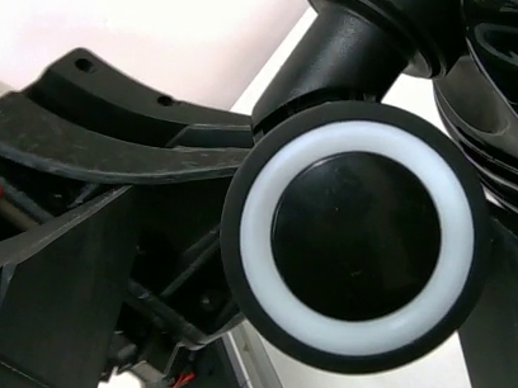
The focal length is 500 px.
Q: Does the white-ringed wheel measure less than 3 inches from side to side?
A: Yes
